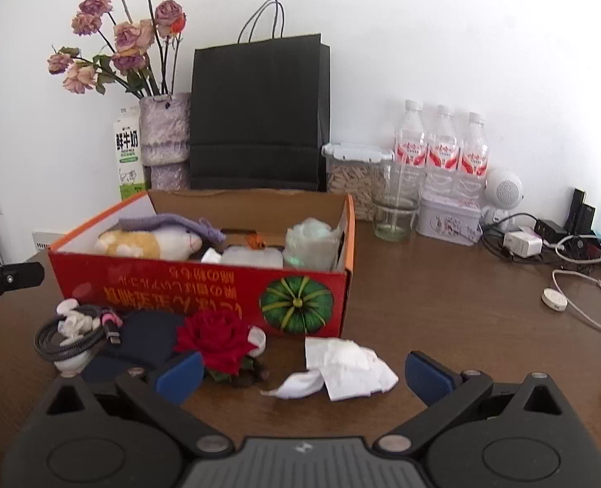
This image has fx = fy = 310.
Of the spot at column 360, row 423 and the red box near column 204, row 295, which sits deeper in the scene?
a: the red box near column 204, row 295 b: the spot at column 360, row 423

a

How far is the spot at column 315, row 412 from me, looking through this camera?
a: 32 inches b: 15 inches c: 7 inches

c

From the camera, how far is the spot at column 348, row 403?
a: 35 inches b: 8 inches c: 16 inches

b

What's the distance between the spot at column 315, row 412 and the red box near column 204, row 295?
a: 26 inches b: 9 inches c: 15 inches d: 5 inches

d

